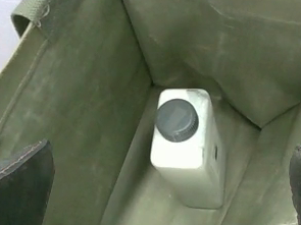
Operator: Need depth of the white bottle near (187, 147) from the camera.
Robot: Approx. 332 mm
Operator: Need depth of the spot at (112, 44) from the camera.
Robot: Approx. 359 mm
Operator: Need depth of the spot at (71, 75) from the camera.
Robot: Approx. 316 mm
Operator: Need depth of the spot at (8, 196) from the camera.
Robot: Approx. 115 mm
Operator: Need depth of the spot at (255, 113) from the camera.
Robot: Approx. 450 mm
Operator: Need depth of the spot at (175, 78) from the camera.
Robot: Approx. 483 mm
